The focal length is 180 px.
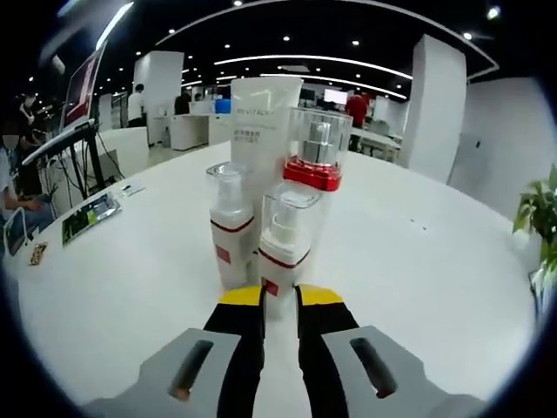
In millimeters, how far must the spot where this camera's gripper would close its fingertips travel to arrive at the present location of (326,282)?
76

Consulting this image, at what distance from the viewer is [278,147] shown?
0.399 ft

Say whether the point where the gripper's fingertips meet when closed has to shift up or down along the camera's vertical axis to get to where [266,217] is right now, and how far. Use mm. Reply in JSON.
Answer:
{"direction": "up", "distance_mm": 48}

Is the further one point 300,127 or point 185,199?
point 185,199

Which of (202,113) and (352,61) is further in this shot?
(352,61)

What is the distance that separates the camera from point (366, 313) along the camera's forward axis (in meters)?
0.150

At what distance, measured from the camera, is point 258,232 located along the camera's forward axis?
144mm

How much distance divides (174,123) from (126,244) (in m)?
3.601

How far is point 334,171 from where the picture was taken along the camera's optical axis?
106 mm

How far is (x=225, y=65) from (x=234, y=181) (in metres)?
6.116

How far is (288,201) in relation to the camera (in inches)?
3.85

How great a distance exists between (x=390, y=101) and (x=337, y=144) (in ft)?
20.141

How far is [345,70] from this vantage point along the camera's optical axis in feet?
13.769

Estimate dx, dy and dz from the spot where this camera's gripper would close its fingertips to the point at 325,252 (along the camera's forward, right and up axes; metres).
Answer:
(0.099, 0.048, -0.006)

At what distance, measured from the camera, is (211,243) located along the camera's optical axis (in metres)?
0.221

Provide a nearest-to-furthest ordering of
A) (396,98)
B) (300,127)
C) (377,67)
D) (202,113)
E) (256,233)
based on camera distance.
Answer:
(300,127), (256,233), (202,113), (377,67), (396,98)

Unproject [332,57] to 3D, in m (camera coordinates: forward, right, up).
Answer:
(3.451, 1.353, 3.790)

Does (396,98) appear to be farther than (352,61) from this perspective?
Yes

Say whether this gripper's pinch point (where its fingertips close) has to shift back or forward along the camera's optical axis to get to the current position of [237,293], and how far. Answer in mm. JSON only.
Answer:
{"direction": "back", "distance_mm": 40}

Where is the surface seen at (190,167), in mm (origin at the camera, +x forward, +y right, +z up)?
(444, -241, 101)

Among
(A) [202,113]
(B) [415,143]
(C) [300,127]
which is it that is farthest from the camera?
(A) [202,113]

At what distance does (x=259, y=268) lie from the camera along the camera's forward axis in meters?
0.116

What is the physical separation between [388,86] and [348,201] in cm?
600.8

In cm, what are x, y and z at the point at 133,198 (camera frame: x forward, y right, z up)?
(28.9, -30.0, 1.5)

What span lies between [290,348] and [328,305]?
0.259 feet

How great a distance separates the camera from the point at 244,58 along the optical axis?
401.5 centimetres

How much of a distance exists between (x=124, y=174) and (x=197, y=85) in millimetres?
4343
